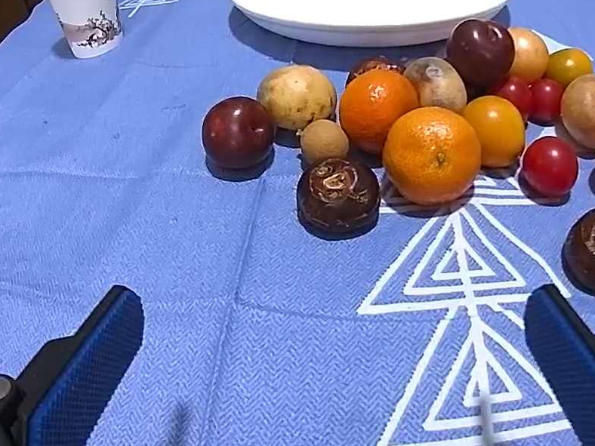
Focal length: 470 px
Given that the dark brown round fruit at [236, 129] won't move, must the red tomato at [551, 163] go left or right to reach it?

Left

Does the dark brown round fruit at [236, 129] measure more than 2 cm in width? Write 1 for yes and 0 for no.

1

